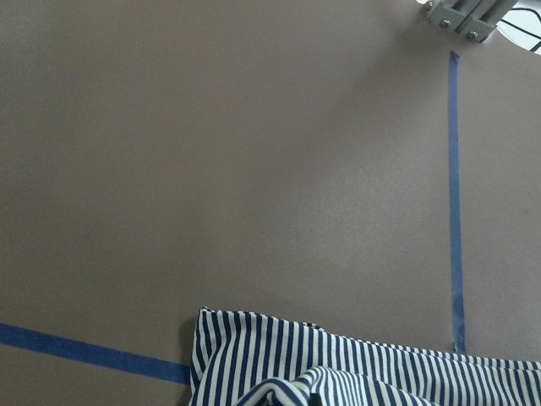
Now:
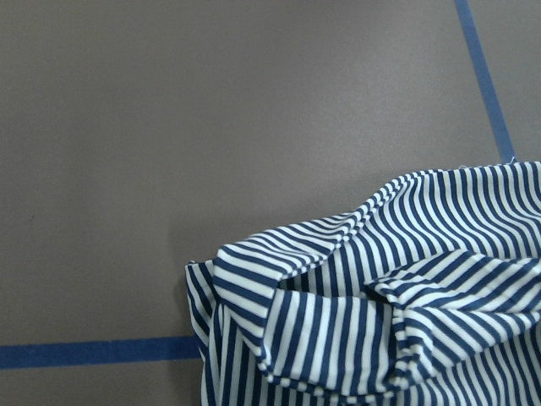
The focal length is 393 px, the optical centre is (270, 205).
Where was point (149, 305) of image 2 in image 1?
[158, 331]
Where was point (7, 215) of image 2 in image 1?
[68, 227]
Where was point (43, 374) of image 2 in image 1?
[63, 363]
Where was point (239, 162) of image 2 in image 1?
[256, 237]
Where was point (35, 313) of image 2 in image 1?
[69, 312]
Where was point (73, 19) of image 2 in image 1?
[160, 84]
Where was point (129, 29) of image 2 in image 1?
[201, 106]
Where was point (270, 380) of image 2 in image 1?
out of view
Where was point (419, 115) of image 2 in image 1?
[400, 239]
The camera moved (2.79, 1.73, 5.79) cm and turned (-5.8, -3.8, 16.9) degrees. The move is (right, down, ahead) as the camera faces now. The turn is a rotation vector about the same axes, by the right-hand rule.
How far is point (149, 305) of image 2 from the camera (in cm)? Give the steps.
In image 1: (158, 331)
Lens distortion: small
Corrected for the turn = (158, 331) rotated by (5.8, 3.8, -16.9) degrees = (222, 309)
Disparity in x = 222 - 149 = 73 px
Pixels from centre = 222 - 270 = -48 px
Depth = (focal length * move right - pixels from centre * move ahead) / disparity = (393 * 2.79 - (-48) * 5.79) / 73 = (1096.47 - (-277.92)) / 73 = 1374.39 / 73 = 18.8 cm
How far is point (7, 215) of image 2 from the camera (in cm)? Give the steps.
In image 1: (68, 227)
Lens distortion: small
Corrected for the turn = (68, 227) rotated by (5.8, 3.8, -16.9) degrees = (110, 240)
Disparity in x = 110 - 7 = 103 px
Pixels from centre = 110 - 270 = -160 px
Depth = (focal length * move right - pixels from centre * move ahead) / disparity = (393 * 2.79 - (-160) * 5.79) / 103 = (1096.47 - (-926.4)) / 103 = 2022.87 / 103 = 19.6 cm
